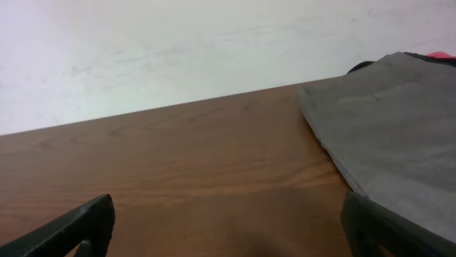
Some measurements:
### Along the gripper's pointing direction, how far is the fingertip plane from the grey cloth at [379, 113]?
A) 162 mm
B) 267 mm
B

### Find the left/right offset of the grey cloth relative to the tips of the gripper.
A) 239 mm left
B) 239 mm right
B

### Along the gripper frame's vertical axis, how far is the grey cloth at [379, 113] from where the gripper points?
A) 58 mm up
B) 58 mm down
B

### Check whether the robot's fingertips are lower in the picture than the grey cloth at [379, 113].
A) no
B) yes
B

